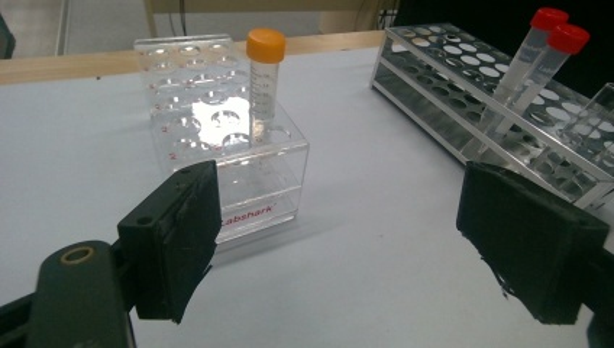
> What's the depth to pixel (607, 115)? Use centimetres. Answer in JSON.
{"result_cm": 26.0}
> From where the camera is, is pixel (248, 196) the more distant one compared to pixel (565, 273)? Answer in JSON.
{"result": true}
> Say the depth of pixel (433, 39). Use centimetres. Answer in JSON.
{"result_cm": 33.4}
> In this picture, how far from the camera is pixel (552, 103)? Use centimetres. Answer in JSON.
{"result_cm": 26.3}
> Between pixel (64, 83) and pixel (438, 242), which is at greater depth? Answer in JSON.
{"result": "pixel (64, 83)"}
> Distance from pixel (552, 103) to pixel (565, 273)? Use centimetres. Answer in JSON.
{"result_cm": 26.1}
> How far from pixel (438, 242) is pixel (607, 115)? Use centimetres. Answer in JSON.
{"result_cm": 18.2}
